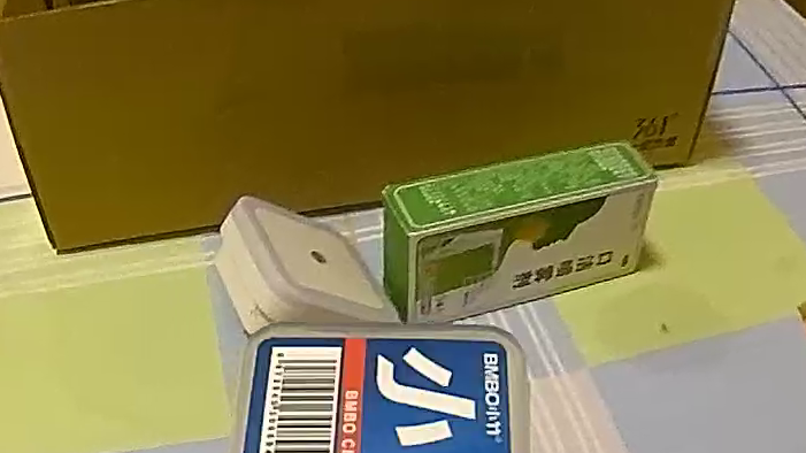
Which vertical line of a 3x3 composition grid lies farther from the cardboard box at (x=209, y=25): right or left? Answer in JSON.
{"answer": "right"}
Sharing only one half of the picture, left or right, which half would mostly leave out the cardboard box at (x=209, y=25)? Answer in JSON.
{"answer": "right"}
